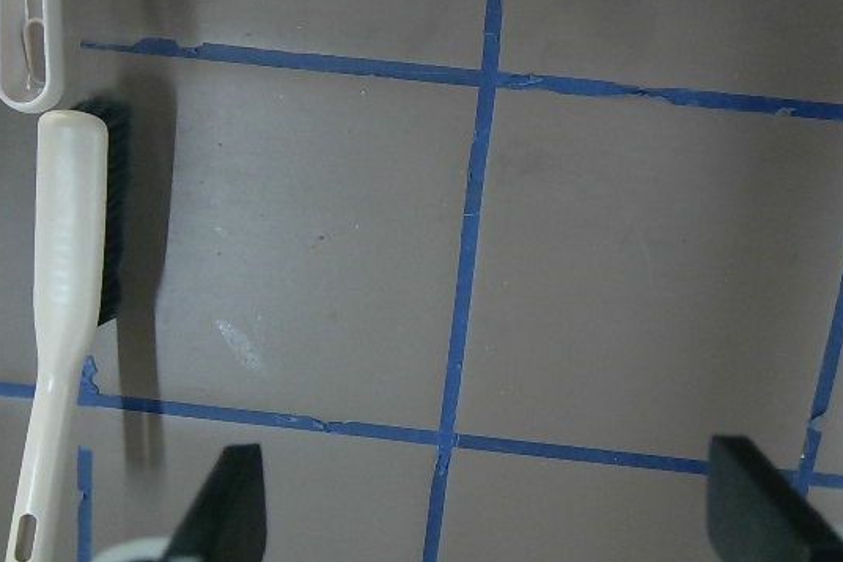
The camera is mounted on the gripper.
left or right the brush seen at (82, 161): Left
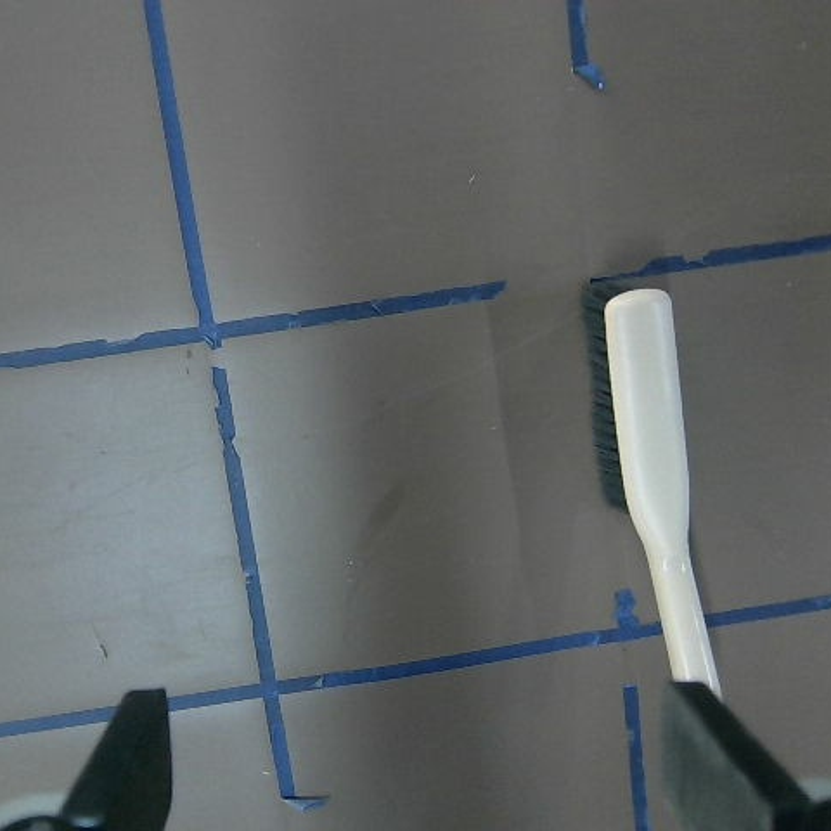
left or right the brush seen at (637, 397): Right
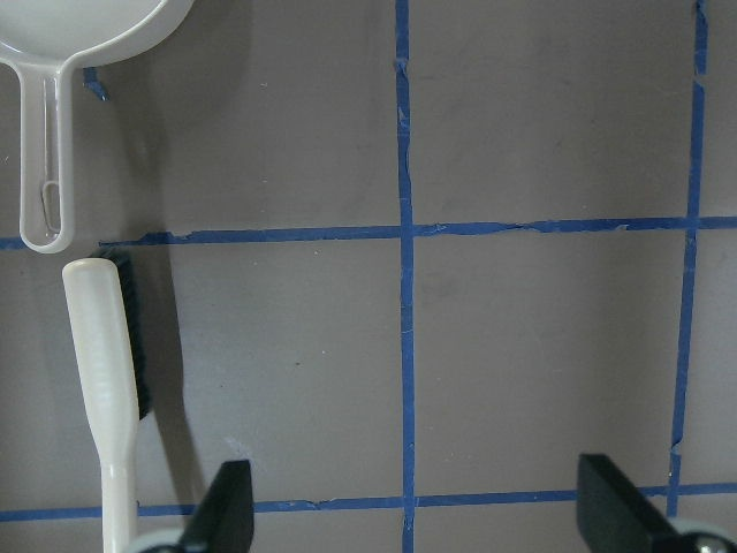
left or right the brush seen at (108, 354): Left
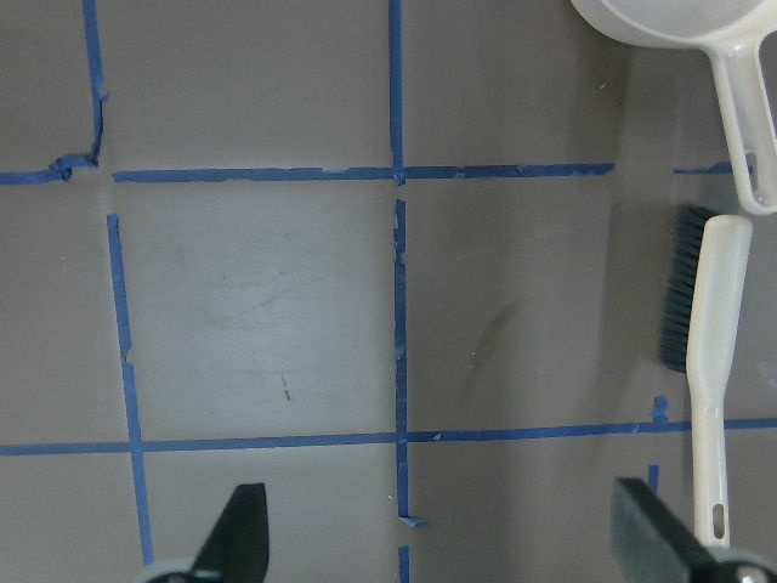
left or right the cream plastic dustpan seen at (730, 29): Right
